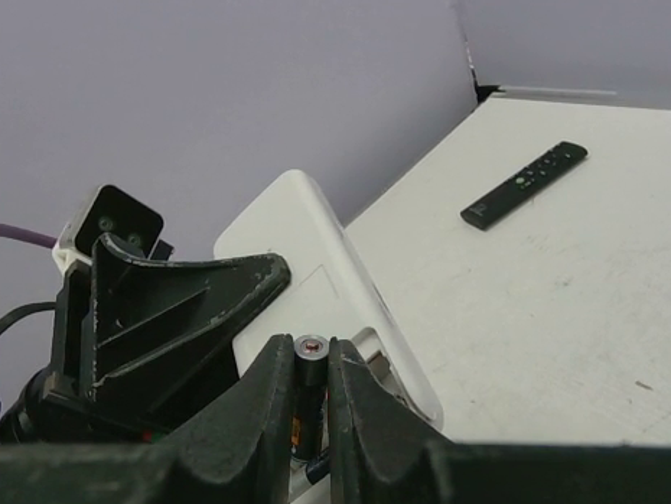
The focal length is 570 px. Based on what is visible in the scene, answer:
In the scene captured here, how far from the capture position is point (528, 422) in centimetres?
41.8

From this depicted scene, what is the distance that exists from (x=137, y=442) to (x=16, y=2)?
18.15 inches

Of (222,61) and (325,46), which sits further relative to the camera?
(325,46)

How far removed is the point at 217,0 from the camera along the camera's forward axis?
24.04 inches

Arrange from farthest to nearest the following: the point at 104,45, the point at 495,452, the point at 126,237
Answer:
1. the point at 104,45
2. the point at 126,237
3. the point at 495,452

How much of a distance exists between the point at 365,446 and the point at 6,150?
0.552 meters

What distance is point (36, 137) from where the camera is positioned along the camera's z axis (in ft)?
1.746

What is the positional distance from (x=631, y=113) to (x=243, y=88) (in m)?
0.450

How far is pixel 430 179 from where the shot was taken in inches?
28.80

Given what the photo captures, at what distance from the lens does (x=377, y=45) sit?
2.497 ft

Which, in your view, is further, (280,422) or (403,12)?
(403,12)

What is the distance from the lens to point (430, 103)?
0.849 metres

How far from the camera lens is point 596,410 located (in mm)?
405

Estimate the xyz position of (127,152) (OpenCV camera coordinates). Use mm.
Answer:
(-216, -103, 590)

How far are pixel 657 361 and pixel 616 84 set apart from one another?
0.438m

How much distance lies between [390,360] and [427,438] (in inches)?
3.15

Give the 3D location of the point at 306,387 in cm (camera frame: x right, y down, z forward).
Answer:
(-0.7, 3.3, 13.7)

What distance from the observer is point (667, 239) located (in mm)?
505

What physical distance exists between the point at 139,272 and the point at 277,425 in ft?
0.512

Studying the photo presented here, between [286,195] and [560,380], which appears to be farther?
[560,380]

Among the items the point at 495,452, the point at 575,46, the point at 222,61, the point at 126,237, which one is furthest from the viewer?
the point at 575,46

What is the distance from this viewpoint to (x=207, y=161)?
648 millimetres

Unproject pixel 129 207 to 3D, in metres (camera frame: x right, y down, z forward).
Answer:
(-0.109, -0.024, 0.299)
